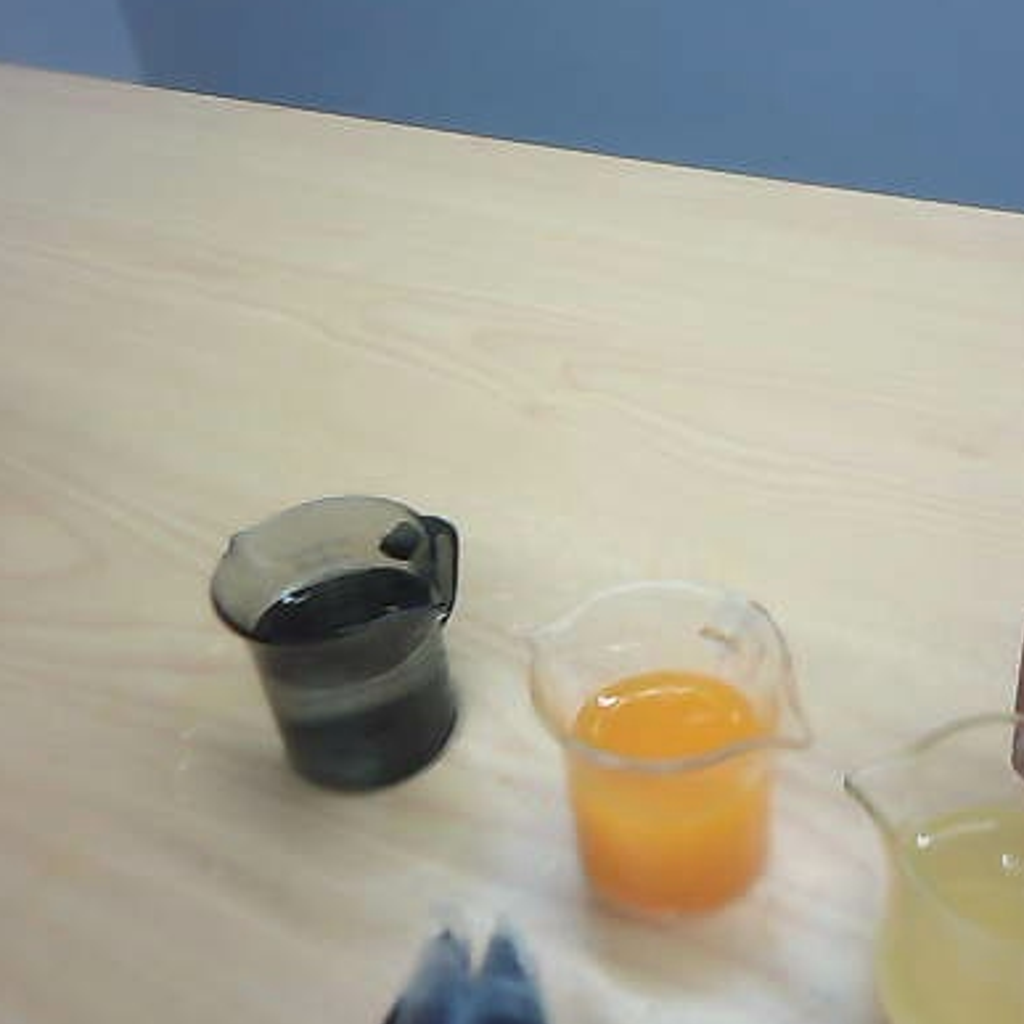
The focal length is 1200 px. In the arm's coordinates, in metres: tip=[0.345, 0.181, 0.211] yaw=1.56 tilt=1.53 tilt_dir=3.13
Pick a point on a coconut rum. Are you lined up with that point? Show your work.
Coconut rum: pixel (355, 686)
Where the gripper would land if lowered straight down: below the image
Gap right in the image ≈ -0.064 m
Gap up in the image ≈ 0.169 m
Image right, in the arm's axes = (cos(yaw), sin(yaw)) = (cos(1.56), sin(1.56)) = (0.011, 1.000)
Image up, in the arm's axes = (-sin(yaw), cos(yaw)) = (-1.000, 0.011)
Move = gap right * image right + gap up * image up = -0.064 * (0.011, 1.000) + 0.169 * (-1.000, 0.011) = (-0.170, -0.062) m
Goal = tip + move = (0.345, 0.181) + (-0.170, -0.062) = (0.175, 0.119) m
Distance to move = sqrt((-0.170)^2 + (-0.062)^2) = 0.181 m
Lined up (within 0.02 m)? 0.181 >= 0.02, so no
